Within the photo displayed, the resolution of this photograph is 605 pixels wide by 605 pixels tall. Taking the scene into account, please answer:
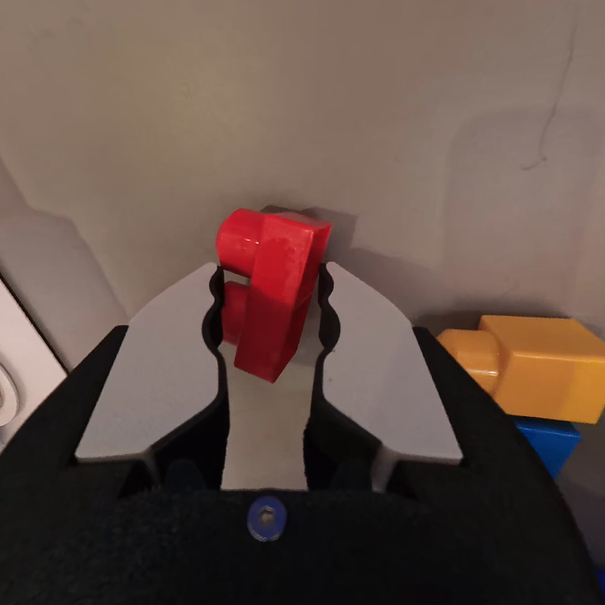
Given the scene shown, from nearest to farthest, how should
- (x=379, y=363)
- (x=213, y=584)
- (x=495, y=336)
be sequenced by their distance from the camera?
(x=213, y=584), (x=379, y=363), (x=495, y=336)

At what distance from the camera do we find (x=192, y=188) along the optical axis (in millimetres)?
146

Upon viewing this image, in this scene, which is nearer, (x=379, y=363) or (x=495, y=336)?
(x=379, y=363)

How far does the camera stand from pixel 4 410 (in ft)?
0.724

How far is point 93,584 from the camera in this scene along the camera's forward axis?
0.136 feet

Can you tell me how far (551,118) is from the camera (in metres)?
0.124

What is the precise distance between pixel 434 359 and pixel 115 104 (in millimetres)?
159

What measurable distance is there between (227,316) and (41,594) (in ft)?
0.319

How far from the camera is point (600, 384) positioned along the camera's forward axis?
0.135 meters

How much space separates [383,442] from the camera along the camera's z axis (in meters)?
0.066

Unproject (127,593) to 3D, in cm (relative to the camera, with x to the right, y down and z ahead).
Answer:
(-2.3, 3.7, 4.1)

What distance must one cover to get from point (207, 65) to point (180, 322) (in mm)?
106

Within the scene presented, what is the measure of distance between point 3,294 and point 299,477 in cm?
22.1

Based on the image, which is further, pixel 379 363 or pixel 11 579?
pixel 379 363

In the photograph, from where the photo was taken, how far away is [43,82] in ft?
0.427

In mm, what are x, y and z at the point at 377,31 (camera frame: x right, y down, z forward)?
(26, -97, 116)

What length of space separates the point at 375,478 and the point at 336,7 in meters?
0.147

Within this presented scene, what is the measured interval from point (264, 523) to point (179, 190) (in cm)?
13.9

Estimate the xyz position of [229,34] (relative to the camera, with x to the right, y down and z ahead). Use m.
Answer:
(-0.028, -0.103, 0.119)

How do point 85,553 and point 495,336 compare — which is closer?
point 85,553

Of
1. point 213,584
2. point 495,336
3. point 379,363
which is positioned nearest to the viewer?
point 213,584

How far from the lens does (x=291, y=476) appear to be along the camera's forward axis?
0.230 metres

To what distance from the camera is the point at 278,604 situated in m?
0.042
